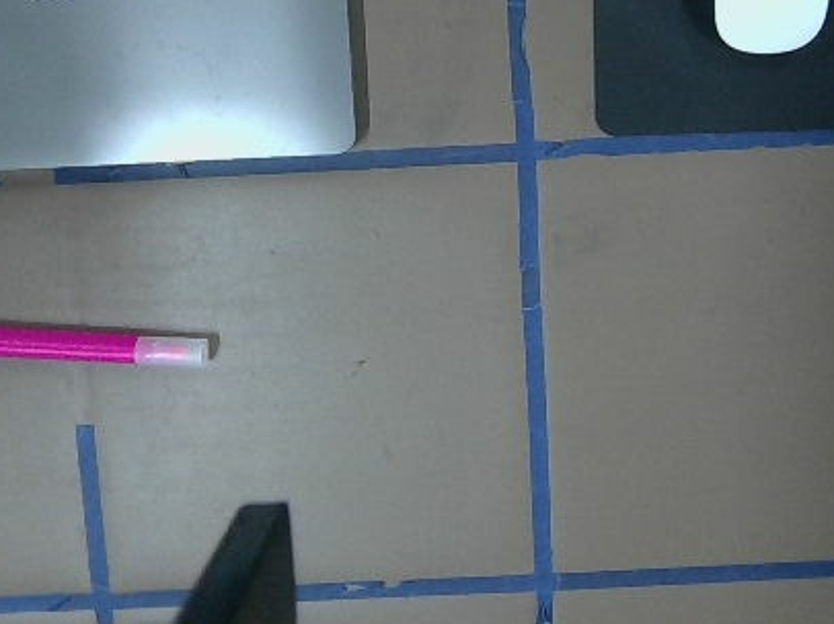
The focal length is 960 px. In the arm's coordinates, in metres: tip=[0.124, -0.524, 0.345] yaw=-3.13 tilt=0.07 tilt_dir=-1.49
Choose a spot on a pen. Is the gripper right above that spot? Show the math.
Pen: pixel (81, 345)
Spot straight below the gripper: (534, 258)
Gap right in the image ≈ -0.242 m
Gap up in the image ≈ -0.041 m
Image right, in the arm's axes = (cos(yaw), sin(yaw)) = (cos(-3.13), sin(-3.13)) = (-1.000, -0.012)
Image up, in the arm's axes = (-sin(yaw), cos(yaw)) = (0.012, -1.000)
Move = gap right · image right + gap up · image up = -0.242 · (-1.000, -0.012) + (-0.041) · (0.012, -1.000) = (0.242, 0.044) m
Target = tip + move = (0.124, -0.524) + (0.242, 0.044) = (0.366, -0.480) m
Length of the move = √(0.242² + 0.044²) = 0.246 m
Lined up (within 0.02 m)? 0.246 ≥ 0.02, so no
